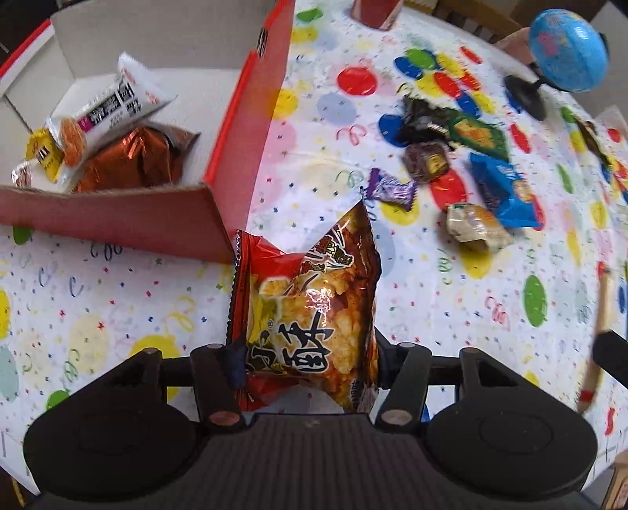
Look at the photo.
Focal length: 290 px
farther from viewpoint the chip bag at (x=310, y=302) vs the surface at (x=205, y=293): The surface at (x=205, y=293)
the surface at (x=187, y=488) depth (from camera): 1.5 in
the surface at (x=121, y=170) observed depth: 6.2 in
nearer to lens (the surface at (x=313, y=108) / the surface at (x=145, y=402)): The surface at (x=145, y=402)
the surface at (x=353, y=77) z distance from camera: 10.6 in
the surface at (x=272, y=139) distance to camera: 9.1 in
